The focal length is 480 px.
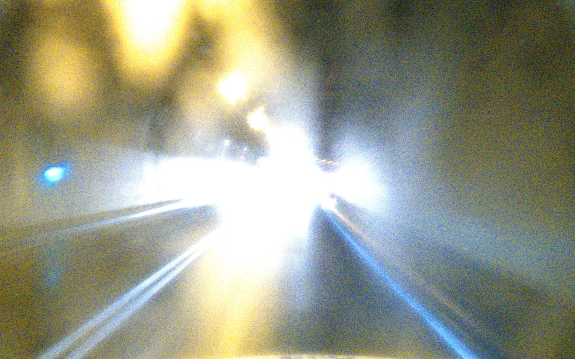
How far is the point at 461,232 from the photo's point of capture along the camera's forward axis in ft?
29.4

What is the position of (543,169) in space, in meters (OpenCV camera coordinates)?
(3.30, -0.09, 6.34)

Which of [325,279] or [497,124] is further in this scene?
[497,124]

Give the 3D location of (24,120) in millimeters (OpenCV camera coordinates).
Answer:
(-7096, -1411, 12833)

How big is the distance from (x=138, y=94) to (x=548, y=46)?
662 inches

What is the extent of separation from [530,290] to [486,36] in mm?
3888

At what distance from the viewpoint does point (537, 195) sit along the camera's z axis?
6.51m

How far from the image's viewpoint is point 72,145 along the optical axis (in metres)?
15.7

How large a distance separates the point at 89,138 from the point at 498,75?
13867 millimetres

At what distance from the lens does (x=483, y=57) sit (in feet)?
26.2

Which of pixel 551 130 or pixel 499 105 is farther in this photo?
pixel 499 105

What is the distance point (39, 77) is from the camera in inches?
525

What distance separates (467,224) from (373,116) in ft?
34.1

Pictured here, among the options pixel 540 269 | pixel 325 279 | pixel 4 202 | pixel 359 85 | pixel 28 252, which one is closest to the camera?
pixel 540 269

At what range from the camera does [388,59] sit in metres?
13.4

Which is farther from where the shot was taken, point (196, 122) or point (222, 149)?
point (222, 149)

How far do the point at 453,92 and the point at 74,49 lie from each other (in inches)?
388

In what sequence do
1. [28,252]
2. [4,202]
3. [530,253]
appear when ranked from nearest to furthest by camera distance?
[530,253], [28,252], [4,202]

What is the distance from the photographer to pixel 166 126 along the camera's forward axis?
25.8m

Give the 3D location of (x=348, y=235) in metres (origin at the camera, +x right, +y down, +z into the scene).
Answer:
(1.51, 1.50, 12.91)

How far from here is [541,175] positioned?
6.35 m

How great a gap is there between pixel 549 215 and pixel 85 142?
15023 millimetres

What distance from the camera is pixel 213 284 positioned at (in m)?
6.97
